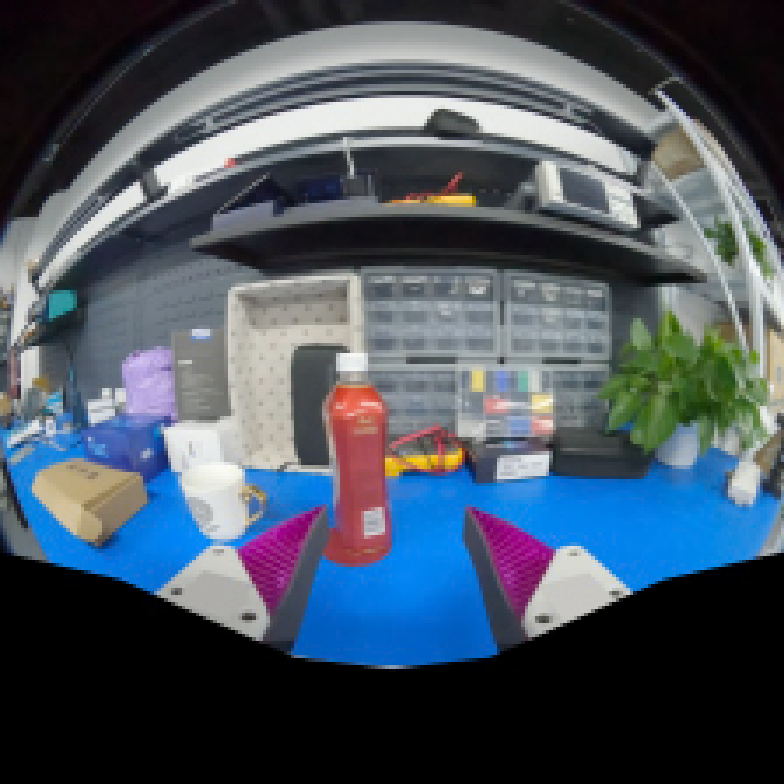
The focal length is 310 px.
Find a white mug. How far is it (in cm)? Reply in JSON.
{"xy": [222, 502], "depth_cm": 29.4}
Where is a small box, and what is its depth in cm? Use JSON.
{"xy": [516, 460], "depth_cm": 47.9}
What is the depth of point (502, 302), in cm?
56.9
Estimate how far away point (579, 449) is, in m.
0.451
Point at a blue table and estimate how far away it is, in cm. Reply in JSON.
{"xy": [596, 526], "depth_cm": 31.1}
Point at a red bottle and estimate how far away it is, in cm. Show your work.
Location: (358, 477)
Opposite edges: (331, 460), (384, 459)
Size in the image = √((384 − 331)² + (460 − 459)²) = 53 px
Physical size ≈ 5.3 cm
Depth = focal length × physical size / size in the image = 310 × 5.3 / 53 = 31.0 cm
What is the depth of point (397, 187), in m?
0.683
